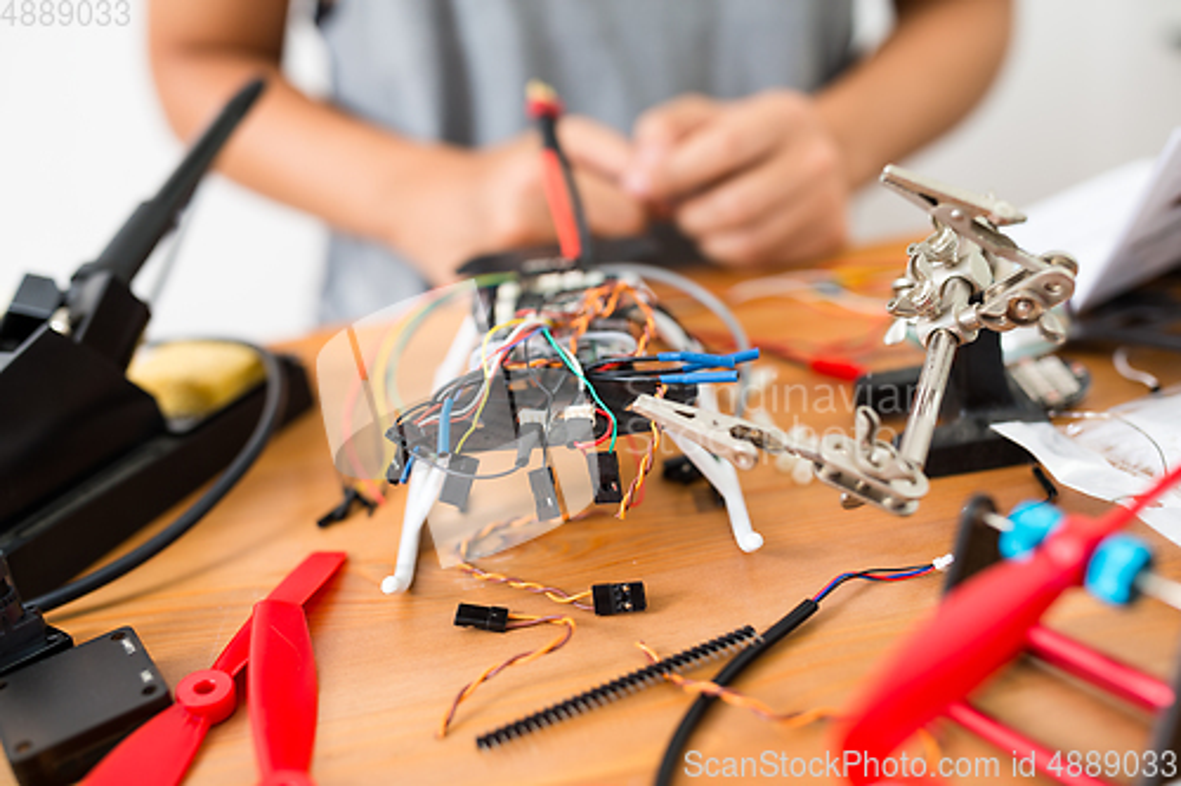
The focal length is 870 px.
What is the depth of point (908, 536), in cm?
21.7
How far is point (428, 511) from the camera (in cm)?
22.3
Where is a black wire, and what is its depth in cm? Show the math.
Pixel: (194, 508)
Endpoints: (50, 610), (286, 388)
Size in pixels = sqrt((286 - 50)**2 + (610 - 388)**2) = 324 px
Physical size ~ 9.8 cm
Distance = focal length * physical size / size in pixels = 870 * 9.8 / 324 = 26.3 cm
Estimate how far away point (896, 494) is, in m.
0.177
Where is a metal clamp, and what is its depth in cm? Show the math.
Pixel: (830, 463)
Endpoints: (629, 407), (927, 485)
Size in pixels = sqrt((927 - 629)**2 + (485 - 407)**2) = 308 px
Physical size ~ 6.3 cm
Distance = focal length * physical size / size in pixels = 870 * 6.3 / 308 = 17.8 cm
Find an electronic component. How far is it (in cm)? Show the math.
Pixel: (620, 688)
Endpoints: (475, 744), (754, 633)
Size in pixels = sqrt((754 - 475)**2 + (744 - 633)**2) = 300 px
Physical size ~ 6.3 cm
Distance = focal length * physical size / size in pixels = 870 * 6.3 / 300 = 18.3 cm
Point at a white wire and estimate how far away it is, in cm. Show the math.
Pixel: (702, 300)
Endpoints: (610, 263), (749, 371)
Size in pixels = sqrt((749 - 610)**2 + (371 - 263)**2) = 176 px
Physical size ~ 6.0 cm
Distance = focal length * physical size / size in pixels = 870 * 6.0 / 176 = 29.7 cm
